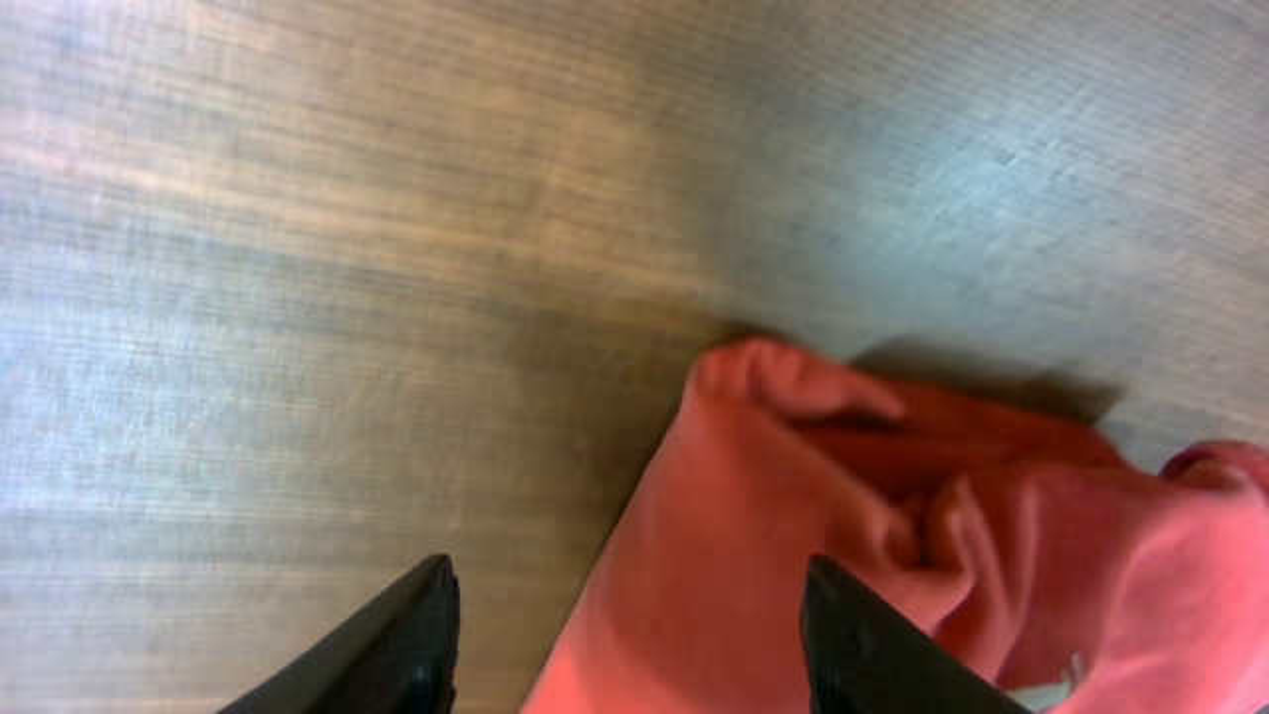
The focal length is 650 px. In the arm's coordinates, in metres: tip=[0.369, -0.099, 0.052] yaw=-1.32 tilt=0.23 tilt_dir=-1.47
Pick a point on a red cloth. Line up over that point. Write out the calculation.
Red cloth: at (1055, 558)
Where the gripper would land: (569, 377)
Error right in the image ≈ 0.101 m
Error up in the image ≈ -0.030 m
Image right, in the arm's axes = (cos(yaw), sin(yaw)) = (cos(-1.32), sin(-1.32)) = (0.248, -0.969)
Image up, in the arm's axes = (-sin(yaw), cos(yaw)) = (0.969, 0.248)
Move = error right * image right + error up * image up = 0.101 * (0.248, -0.969) + (-0.030) * (0.969, 0.248) = (-0.004, -0.105) m
New position = tip + move = (0.369, -0.099) + (-0.004, -0.105) = (0.365, -0.204) m
Length of the move = sqrt((-0.004)^2 + (-0.105)^2) = 0.105 m
Already lined up (within 0.02 m)? 0.105 >= 0.02, so no
